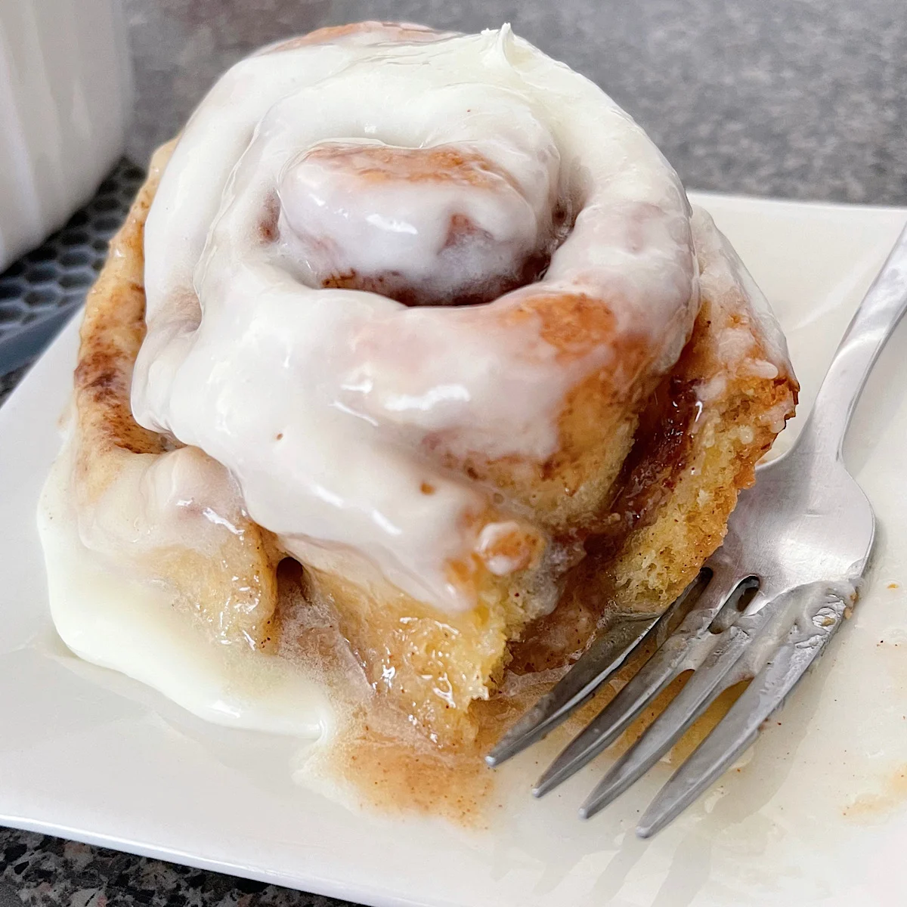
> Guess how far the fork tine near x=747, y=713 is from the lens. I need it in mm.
201 mm
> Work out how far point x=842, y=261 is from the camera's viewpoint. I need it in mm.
275 mm
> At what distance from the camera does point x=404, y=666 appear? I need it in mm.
216 mm
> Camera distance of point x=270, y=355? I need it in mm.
204 mm
